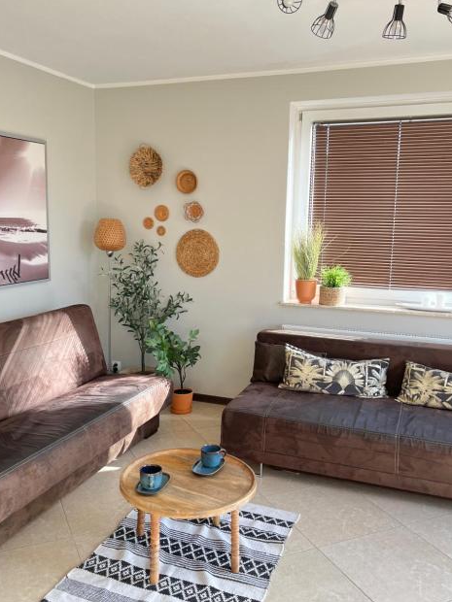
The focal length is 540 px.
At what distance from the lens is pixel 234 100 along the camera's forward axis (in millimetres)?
3937

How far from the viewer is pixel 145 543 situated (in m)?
2.49

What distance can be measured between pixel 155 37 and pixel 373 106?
1609 mm

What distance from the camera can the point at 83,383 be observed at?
356 cm

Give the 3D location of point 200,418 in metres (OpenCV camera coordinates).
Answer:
(-0.19, 0.87, 4.03)

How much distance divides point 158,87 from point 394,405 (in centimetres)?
285

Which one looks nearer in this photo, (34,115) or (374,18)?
(374,18)

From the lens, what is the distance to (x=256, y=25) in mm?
2888

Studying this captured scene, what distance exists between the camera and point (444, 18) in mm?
2796

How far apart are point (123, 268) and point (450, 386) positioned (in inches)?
101

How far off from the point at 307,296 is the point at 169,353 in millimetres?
1099

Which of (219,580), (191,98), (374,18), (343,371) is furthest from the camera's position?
(191,98)

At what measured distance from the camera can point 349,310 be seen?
12.6 ft

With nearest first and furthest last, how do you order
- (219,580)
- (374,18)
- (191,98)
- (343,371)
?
(219,580)
(374,18)
(343,371)
(191,98)

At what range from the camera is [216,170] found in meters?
4.06

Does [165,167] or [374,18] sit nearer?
[374,18]

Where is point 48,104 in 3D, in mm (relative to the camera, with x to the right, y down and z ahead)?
(-1268, -1404, 3807)

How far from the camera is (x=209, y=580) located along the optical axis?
2.24 m

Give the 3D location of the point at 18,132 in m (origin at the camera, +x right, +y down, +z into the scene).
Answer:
(-1.38, -1.13, 3.56)

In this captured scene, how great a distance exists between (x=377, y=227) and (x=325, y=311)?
71 cm

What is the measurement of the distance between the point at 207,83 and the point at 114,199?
3.84ft

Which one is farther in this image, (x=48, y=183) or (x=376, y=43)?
(x=48, y=183)

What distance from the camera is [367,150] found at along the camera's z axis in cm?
388
